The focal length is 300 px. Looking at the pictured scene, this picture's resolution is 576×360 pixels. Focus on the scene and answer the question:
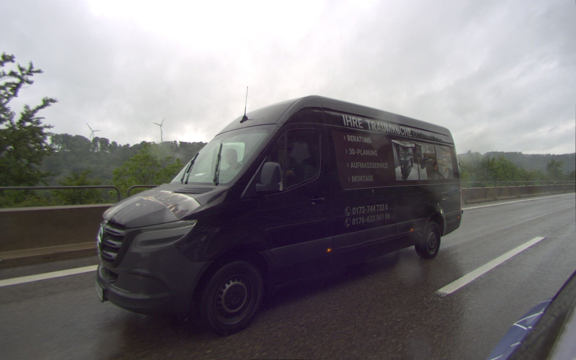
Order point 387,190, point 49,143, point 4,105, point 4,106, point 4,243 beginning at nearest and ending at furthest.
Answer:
1. point 387,190
2. point 4,243
3. point 4,105
4. point 4,106
5. point 49,143

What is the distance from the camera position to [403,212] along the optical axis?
4811 millimetres

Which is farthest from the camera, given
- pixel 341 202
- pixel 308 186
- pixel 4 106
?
pixel 4 106

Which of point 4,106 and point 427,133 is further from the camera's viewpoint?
point 4,106

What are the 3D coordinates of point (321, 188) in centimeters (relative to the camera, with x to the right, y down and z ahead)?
(44, 14, 351)

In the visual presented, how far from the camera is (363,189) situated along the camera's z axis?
162 inches

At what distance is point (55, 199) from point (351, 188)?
12378mm

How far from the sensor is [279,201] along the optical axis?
3.22 m

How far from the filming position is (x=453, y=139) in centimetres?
638

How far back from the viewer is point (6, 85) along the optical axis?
13.3 metres

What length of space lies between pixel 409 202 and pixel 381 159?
0.95 meters

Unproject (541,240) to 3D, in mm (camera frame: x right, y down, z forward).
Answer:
(6118, 1463, 7071)

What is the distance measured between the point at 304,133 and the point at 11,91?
17.1 metres

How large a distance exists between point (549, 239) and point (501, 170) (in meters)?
40.4

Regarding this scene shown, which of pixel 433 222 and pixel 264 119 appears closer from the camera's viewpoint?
pixel 264 119

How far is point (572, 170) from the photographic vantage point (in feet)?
215

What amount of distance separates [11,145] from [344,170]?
55.4ft

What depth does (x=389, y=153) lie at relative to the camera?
4698mm

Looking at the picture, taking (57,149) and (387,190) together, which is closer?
(387,190)

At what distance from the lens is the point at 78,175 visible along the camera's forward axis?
41.8 feet

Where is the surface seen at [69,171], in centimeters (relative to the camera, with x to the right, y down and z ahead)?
(-914, -20, 1270)

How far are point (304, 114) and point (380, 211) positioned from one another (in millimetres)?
1783

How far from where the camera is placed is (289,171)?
320 centimetres
